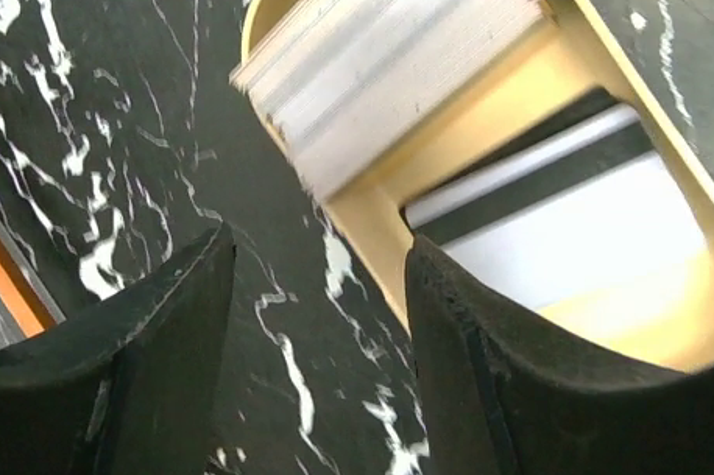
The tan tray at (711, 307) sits 0.208 meters from the camera.
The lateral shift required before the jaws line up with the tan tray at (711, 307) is 0.135 meters to the right.
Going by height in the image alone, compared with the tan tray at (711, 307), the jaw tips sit higher.
